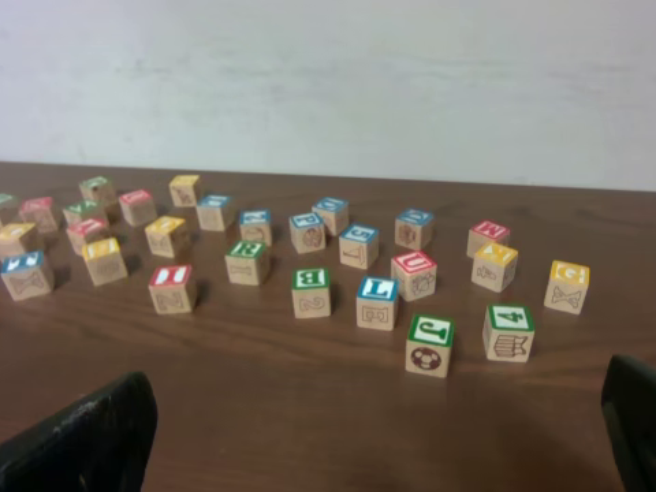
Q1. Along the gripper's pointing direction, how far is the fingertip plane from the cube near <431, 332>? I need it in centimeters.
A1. 18.7 cm.

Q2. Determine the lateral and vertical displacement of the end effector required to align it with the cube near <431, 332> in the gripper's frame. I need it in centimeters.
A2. Right: 4.4 cm, down: 11.6 cm.

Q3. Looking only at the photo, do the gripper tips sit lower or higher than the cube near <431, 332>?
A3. Lower.

